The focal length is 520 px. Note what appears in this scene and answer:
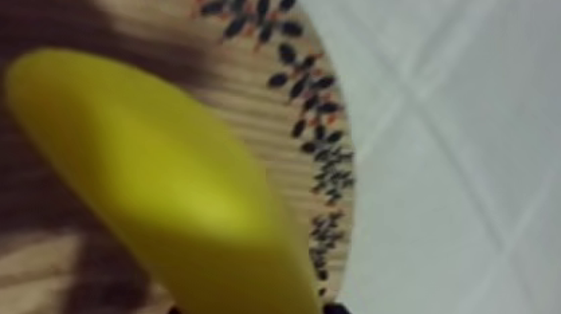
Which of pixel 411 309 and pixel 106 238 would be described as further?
pixel 411 309

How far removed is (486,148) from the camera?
310mm

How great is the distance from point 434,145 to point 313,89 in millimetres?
107

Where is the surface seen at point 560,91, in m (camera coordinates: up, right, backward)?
(0.052, 0.217, -0.358)

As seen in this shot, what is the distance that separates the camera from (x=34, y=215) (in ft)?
0.512

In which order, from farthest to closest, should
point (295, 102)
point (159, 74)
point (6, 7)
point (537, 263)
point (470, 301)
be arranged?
point (537, 263), point (470, 301), point (295, 102), point (159, 74), point (6, 7)

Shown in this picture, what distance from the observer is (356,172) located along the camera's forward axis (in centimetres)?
24.2

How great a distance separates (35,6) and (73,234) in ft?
0.257

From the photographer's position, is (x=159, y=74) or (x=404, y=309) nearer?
(x=159, y=74)

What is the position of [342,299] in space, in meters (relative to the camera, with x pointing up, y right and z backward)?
(-0.076, 0.034, -0.269)

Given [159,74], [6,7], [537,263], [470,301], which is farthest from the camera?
[537,263]

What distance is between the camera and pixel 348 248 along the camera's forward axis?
0.238 metres

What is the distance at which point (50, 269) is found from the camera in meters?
0.166

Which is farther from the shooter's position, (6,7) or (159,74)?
(159,74)

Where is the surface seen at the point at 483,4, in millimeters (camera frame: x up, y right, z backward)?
(85, 113, -264)

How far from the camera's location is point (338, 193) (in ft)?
0.730

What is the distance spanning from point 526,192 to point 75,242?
1.100ft

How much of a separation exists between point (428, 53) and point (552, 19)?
149 millimetres

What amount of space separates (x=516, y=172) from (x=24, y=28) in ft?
1.085

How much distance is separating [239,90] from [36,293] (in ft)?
0.336

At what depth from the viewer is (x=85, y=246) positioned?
17.1cm

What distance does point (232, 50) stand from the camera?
6.73 inches

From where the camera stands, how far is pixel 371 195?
0.834 ft
